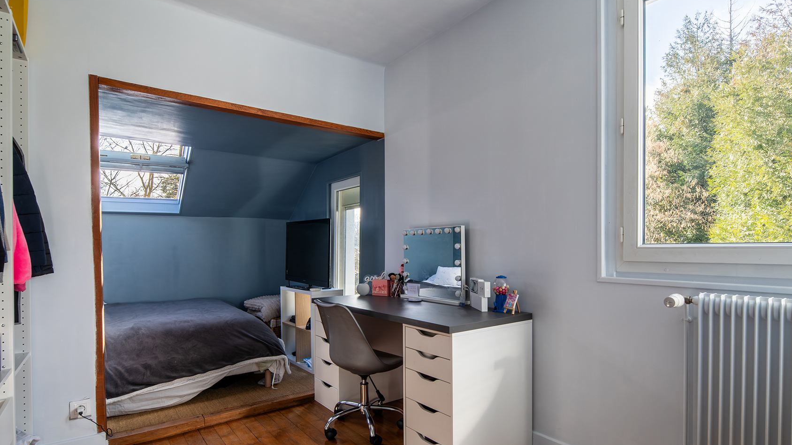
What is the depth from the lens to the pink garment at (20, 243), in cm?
198.7
